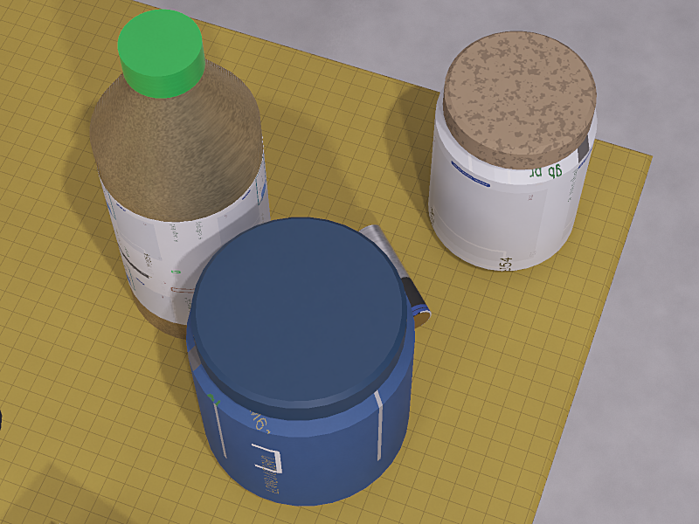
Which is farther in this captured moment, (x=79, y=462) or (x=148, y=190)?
(x=79, y=462)

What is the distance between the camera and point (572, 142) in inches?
23.61

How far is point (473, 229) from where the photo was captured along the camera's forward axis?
2.124 ft

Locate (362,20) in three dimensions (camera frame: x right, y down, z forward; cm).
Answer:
(1.4, -26.6, 164.3)

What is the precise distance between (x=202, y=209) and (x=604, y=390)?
0.915m

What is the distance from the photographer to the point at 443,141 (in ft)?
2.030

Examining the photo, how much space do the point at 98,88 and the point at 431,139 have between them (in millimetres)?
165

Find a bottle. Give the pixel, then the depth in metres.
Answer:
(176, 162), 0.550 metres

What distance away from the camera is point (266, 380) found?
54.2 centimetres

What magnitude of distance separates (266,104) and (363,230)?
0.094m

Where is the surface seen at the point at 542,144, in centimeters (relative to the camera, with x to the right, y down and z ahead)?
(7.7, -4.7, 59.4)

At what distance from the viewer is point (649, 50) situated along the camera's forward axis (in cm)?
162.1

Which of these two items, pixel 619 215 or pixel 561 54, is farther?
pixel 619 215

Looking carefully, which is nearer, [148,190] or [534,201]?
[148,190]

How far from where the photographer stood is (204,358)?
1.801ft

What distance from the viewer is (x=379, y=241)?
66.9 cm

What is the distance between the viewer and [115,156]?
55.7 cm

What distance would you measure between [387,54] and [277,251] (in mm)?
1076
